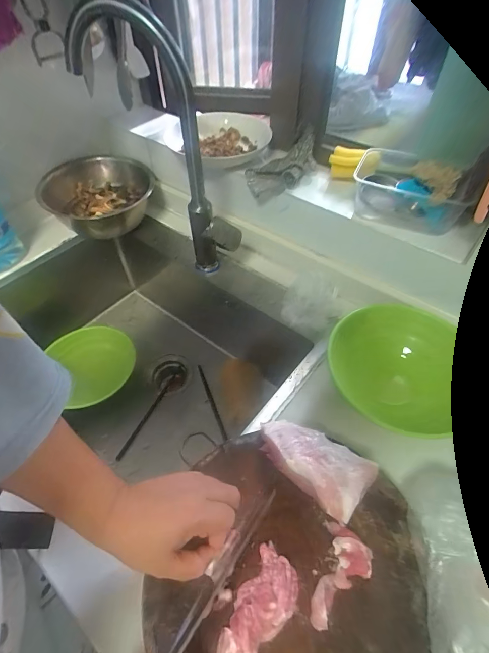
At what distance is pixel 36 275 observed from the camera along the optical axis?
85.1 cm

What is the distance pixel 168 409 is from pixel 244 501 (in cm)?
37.9

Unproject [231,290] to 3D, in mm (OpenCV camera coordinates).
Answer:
(-26, -68, 652)

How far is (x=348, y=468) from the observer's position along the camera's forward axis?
35.5 cm

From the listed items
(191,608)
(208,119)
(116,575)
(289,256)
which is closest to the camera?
(191,608)

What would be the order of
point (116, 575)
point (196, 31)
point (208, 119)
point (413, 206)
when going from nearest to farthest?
point (116, 575) → point (413, 206) → point (208, 119) → point (196, 31)

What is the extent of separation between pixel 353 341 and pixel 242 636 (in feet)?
1.158

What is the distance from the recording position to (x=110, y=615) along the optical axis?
34.4 cm

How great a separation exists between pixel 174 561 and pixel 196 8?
205.6 cm

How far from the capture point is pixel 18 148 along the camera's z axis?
0.660 metres

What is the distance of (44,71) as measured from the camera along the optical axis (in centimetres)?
71.2

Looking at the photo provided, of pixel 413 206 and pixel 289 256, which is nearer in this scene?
pixel 413 206

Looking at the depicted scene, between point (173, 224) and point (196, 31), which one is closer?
point (173, 224)

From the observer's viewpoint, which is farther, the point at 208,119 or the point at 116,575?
the point at 208,119

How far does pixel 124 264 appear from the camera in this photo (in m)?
0.871

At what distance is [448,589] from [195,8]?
6.923 feet

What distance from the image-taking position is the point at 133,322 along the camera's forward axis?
2.834 feet

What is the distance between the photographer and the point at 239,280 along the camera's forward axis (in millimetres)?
668

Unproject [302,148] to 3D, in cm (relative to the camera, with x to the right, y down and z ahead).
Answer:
(10.5, -32.1, 61.1)

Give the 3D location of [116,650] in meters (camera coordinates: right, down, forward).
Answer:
(-0.124, 0.312, 0.327)

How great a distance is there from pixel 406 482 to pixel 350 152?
1.637 ft

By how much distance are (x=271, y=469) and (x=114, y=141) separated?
30.81 inches

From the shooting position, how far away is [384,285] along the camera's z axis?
0.557 meters
